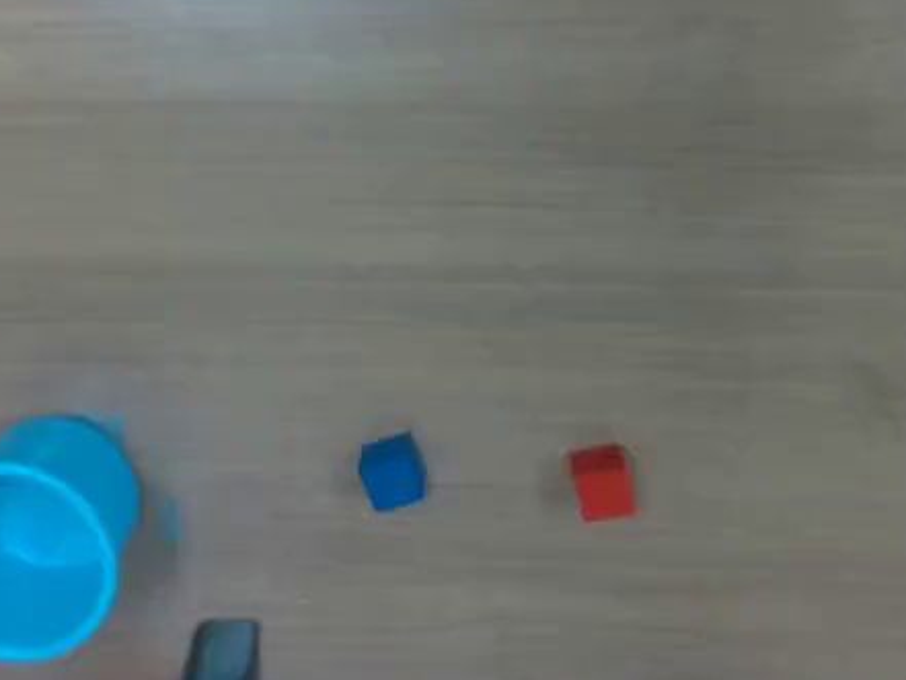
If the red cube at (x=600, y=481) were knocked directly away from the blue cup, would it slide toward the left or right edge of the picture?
right
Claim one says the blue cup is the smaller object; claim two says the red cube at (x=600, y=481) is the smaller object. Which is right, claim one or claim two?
claim two
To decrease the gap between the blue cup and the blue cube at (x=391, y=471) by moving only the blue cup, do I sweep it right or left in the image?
right
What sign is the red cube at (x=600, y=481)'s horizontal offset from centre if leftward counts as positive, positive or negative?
negative
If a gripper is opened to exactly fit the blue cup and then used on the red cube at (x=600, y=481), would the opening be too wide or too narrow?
too wide
